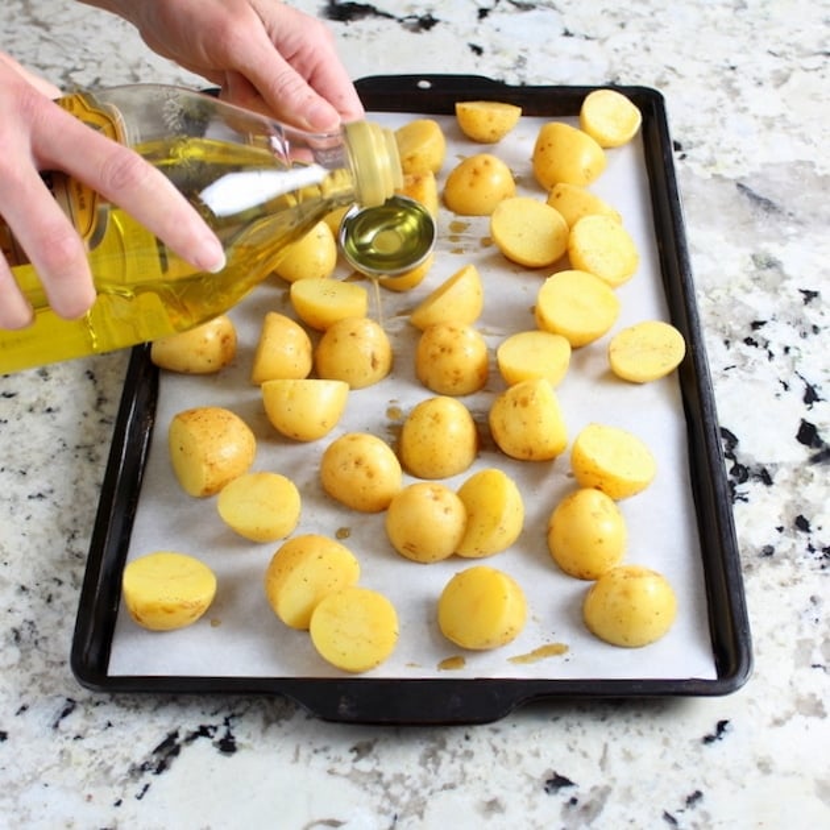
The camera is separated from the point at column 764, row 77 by 1.074 m.
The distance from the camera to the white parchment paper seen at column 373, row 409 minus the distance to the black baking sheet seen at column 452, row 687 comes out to 0.120 m.
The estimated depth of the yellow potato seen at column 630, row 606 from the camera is 0.784 m.
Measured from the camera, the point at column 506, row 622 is 0.782 m away.
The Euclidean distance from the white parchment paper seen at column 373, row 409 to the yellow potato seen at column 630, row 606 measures 0.180 m.
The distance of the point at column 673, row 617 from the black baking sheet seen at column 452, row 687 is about 0.104 m.
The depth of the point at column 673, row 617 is 0.799 m.
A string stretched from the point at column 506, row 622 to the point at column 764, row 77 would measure 0.443 m.
